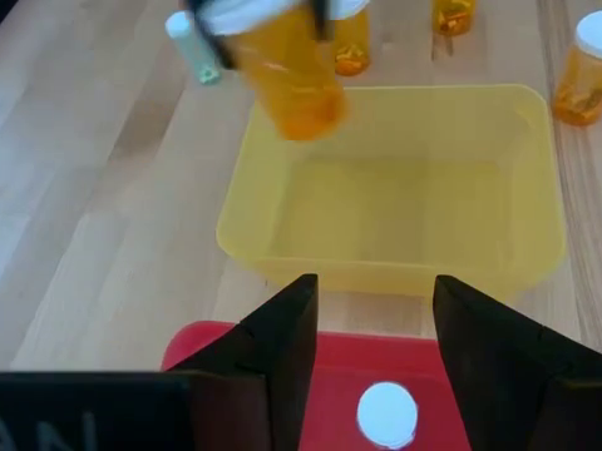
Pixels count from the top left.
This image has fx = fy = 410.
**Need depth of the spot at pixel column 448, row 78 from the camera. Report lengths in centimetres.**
34.6cm

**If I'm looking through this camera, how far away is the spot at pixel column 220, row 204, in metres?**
0.334m

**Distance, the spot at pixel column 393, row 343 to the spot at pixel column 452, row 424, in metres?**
0.073m

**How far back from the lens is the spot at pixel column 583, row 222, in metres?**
0.259m

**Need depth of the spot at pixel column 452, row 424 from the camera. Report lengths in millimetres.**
221mm

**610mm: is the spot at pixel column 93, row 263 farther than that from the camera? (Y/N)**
N

